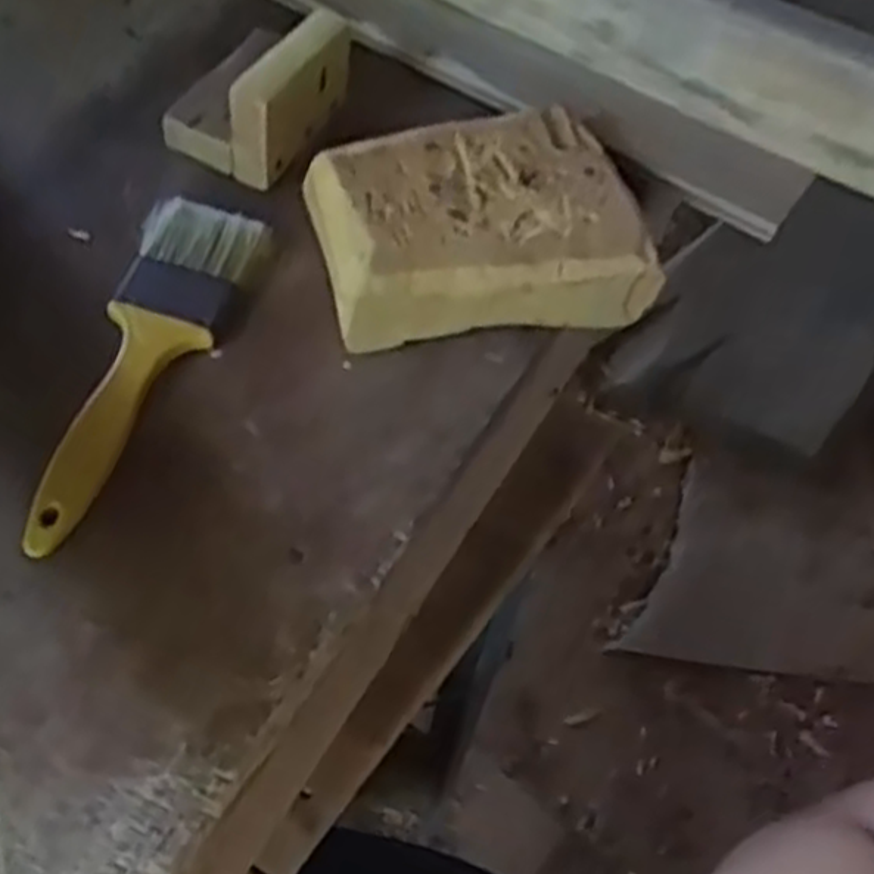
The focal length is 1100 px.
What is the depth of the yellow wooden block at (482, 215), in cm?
47.1
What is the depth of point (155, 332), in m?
0.438
